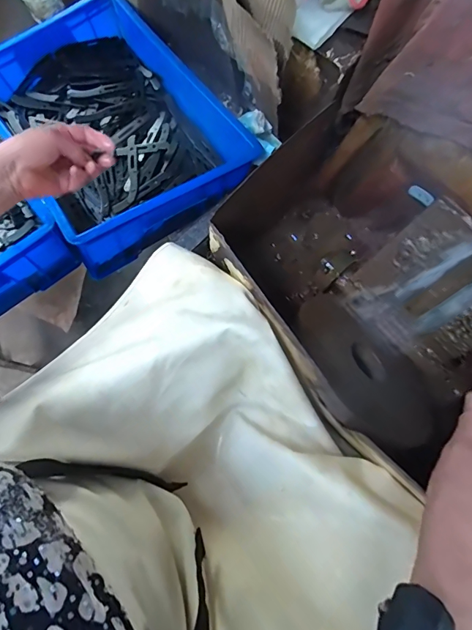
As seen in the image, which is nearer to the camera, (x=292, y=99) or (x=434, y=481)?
(x=434, y=481)

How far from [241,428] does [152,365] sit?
15.8 centimetres

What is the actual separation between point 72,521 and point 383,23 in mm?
553

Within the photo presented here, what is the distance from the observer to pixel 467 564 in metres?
0.33

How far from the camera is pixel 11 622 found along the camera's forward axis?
190 mm

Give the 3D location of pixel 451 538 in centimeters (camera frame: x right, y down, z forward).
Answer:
(14.7, 15.1, 33.9)

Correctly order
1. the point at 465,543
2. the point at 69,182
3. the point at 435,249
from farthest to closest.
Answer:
1. the point at 435,249
2. the point at 69,182
3. the point at 465,543

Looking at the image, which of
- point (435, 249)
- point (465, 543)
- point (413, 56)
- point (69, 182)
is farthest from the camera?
point (435, 249)

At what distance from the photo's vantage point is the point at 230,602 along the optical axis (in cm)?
40.6

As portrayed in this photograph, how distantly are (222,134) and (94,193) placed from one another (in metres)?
0.22

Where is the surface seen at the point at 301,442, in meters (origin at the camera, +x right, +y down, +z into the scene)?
(0.068, 0.135, 0.497)

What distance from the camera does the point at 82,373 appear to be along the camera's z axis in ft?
1.28

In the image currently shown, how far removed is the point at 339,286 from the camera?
57.5 cm

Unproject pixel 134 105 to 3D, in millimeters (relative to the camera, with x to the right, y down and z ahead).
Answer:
(-178, -366, 648)

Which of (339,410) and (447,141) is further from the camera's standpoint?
(339,410)

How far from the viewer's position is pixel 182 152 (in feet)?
2.13

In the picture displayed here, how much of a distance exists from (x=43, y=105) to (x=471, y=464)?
737 mm

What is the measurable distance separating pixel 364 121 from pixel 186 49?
356mm

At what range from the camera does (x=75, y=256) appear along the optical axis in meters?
0.58

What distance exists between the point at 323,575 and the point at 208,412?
0.550 ft

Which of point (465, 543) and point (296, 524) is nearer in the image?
point (465, 543)

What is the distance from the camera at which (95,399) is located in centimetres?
37.7

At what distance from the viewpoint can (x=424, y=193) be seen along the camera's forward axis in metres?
0.52
